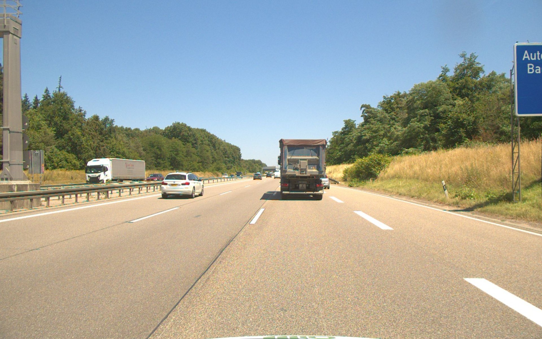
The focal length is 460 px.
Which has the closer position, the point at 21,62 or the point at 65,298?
the point at 65,298

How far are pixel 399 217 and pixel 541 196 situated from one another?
500cm

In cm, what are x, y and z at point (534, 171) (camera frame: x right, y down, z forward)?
(1161, 22, 2039)

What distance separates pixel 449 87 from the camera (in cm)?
7217

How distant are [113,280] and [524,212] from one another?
13933 mm

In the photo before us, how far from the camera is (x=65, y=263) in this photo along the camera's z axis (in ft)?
26.0

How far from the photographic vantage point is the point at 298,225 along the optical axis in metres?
13.4

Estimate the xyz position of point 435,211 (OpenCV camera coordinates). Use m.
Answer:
(6.50, 1.74, 18.58)

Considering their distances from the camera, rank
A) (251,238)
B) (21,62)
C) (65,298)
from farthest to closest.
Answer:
(21,62), (251,238), (65,298)

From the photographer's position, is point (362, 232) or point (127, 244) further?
point (362, 232)

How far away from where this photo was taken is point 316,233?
1165 cm

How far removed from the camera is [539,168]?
20222 mm

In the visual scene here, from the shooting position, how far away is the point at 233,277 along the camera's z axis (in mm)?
6753

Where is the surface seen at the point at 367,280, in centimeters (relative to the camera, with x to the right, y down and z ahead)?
(134, 159, 666)

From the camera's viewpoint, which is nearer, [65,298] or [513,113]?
[65,298]

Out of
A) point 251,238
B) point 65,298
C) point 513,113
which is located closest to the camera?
point 65,298

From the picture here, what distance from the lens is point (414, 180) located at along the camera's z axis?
34.3 metres

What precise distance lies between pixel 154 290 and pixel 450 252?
591 centimetres

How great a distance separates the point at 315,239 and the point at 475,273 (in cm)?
425

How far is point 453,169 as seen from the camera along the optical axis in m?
28.6

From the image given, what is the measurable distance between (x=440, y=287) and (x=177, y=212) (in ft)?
43.1

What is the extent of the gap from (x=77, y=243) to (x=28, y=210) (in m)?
10.4

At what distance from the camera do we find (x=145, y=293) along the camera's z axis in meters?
5.86
